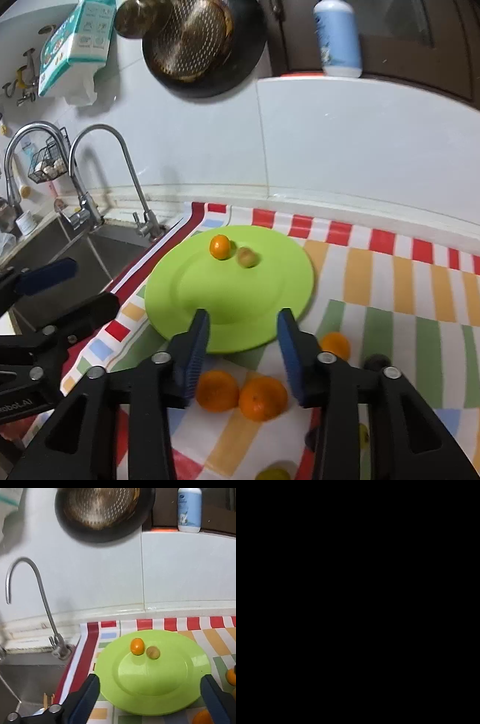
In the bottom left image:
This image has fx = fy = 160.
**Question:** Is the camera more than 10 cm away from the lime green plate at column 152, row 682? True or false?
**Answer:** True

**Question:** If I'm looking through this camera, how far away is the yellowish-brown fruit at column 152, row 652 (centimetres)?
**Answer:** 30.8

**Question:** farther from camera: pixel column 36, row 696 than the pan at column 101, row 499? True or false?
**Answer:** True

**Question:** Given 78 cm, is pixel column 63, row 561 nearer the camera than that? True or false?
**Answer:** True

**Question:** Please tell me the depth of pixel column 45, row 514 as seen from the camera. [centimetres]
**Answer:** 33.7

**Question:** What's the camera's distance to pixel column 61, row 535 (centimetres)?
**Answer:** 36.1

